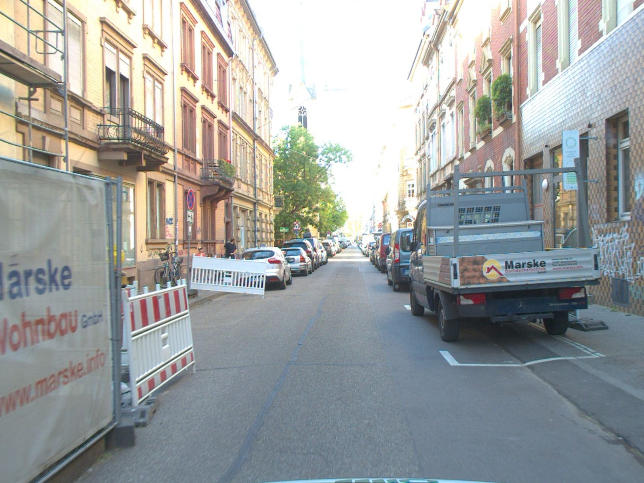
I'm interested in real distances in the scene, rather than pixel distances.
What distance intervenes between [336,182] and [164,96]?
51.8 metres

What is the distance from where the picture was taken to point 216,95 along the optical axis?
3166 centimetres

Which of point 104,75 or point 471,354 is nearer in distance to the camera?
point 471,354

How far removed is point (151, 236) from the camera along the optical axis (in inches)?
883

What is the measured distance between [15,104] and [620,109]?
12.0 meters

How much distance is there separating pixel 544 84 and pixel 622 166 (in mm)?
5240

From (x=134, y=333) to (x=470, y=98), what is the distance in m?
24.8

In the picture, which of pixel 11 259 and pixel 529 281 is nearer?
pixel 11 259

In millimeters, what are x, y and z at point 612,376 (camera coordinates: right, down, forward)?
(3104, 1376, 6812)

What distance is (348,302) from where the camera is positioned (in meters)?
16.1

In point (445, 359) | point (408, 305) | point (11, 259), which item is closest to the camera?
point (11, 259)

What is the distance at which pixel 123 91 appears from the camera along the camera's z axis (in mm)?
20222

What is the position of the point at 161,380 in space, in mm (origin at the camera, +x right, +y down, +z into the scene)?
(-1598, 1325, 6565)

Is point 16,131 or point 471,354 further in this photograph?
point 16,131

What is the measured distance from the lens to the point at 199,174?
28.8 metres

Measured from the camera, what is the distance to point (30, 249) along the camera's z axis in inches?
151

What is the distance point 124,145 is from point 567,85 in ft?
37.4

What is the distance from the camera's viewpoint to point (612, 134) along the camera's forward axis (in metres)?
13.0

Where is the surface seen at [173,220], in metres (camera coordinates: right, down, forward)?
(-5.55, -0.74, 24.63)

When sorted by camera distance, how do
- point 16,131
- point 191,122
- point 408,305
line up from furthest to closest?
point 191,122, point 408,305, point 16,131

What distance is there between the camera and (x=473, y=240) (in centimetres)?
1079

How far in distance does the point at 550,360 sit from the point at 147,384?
483cm

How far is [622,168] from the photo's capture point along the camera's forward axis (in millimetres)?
12982
